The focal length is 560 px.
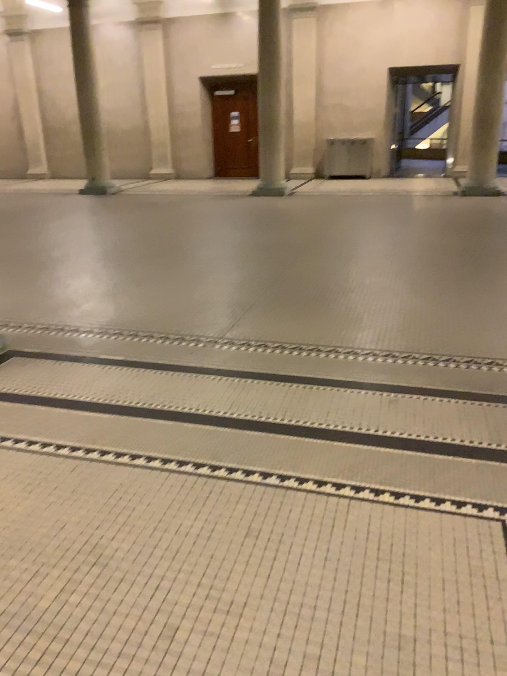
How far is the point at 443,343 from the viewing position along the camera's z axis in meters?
3.90

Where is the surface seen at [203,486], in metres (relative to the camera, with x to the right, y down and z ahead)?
(-0.21, 0.66, 2.40)

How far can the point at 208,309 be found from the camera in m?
4.68

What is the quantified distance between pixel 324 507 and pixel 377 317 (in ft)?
7.95

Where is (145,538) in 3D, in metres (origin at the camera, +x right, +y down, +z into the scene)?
(-0.40, 0.79, 2.12)

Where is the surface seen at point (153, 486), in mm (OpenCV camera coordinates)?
(-425, 665, 2408)

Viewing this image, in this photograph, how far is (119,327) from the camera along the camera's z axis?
434cm

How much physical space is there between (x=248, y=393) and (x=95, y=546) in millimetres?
1364

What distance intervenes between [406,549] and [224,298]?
3.16m

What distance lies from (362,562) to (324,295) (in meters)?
3.13

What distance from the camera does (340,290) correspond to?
5.00m

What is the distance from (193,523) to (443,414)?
58.2 inches

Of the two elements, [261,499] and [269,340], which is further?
[269,340]

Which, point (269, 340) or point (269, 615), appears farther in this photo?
point (269, 340)

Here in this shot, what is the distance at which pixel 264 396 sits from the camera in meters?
3.22

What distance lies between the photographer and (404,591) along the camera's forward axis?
186 cm

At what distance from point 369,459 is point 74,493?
1.31 meters

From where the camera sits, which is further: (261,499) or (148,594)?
(261,499)

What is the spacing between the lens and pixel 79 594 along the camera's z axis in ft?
6.15

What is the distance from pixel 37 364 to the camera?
147 inches

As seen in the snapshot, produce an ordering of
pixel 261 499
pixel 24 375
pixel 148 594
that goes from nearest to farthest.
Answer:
pixel 148 594
pixel 261 499
pixel 24 375

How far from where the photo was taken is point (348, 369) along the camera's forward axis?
3.54 m

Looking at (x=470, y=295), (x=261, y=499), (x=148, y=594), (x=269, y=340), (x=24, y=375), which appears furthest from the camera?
(x=470, y=295)
